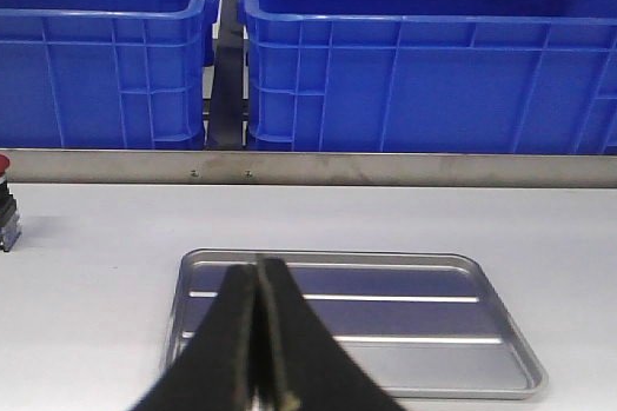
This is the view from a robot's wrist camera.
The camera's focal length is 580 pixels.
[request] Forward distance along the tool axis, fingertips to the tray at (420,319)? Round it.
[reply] 0.25 m.
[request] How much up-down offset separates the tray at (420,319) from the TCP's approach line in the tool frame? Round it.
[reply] Down: 0.19 m.
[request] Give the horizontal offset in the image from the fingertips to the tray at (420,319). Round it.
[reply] Right: 0.12 m.
